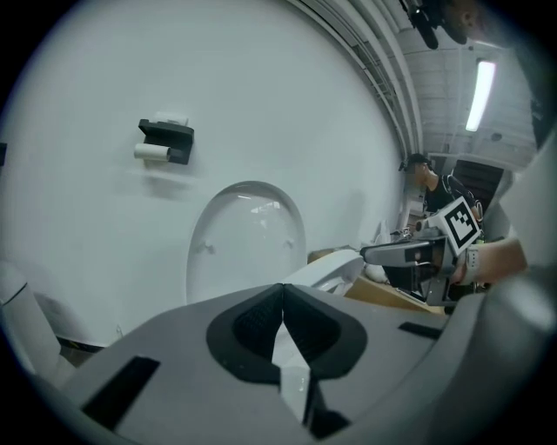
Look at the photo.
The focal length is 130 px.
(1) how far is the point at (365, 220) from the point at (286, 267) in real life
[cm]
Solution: Just about 130.8 centimetres.
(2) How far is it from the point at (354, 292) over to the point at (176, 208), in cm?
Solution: 87.0 centimetres or so.
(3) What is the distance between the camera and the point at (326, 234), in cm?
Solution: The depth is 92.3 centimetres.
